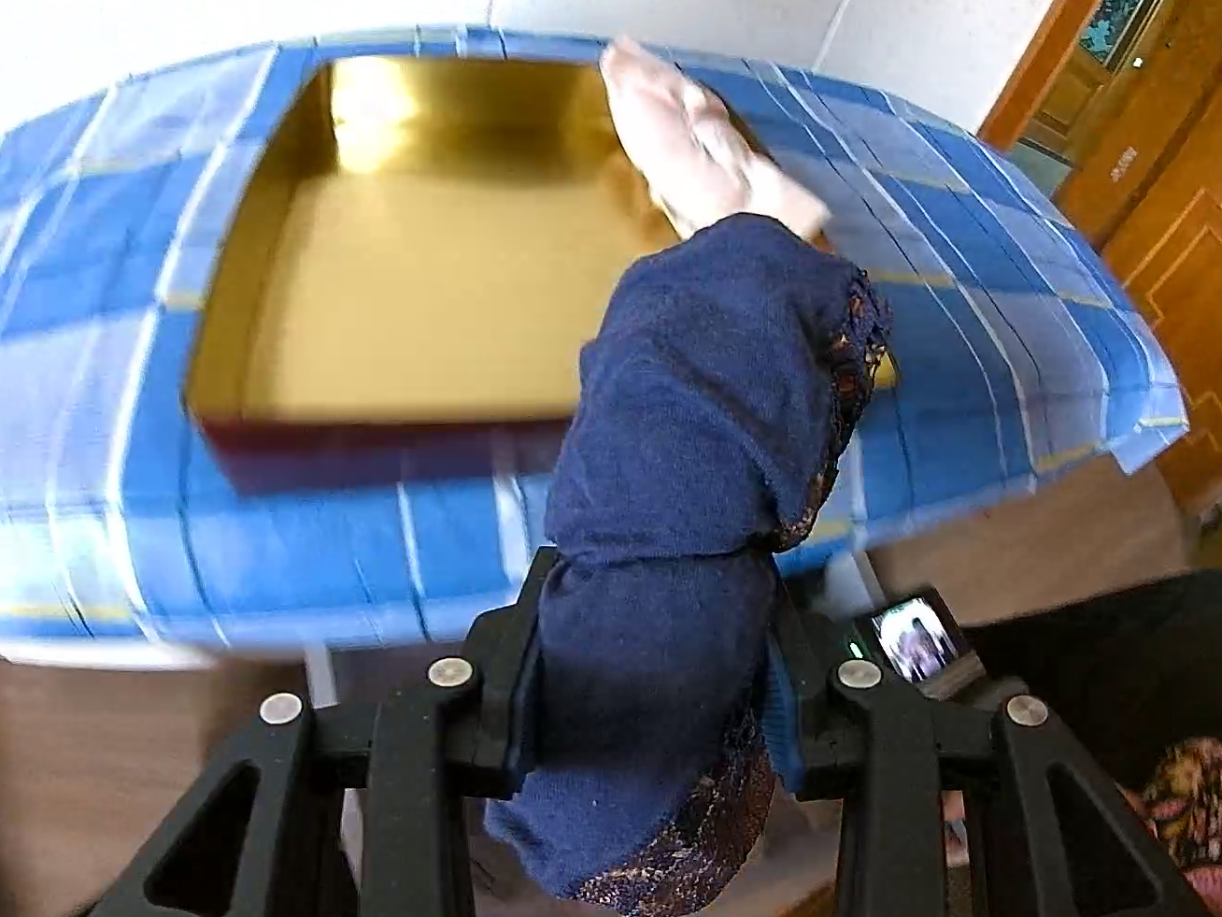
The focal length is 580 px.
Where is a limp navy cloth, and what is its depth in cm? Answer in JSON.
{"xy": [693, 414], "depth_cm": 9.6}
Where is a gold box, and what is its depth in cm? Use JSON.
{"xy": [432, 283], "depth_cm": 27.5}
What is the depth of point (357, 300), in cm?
25.4
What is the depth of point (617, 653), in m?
0.08
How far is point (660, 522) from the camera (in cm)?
9.1
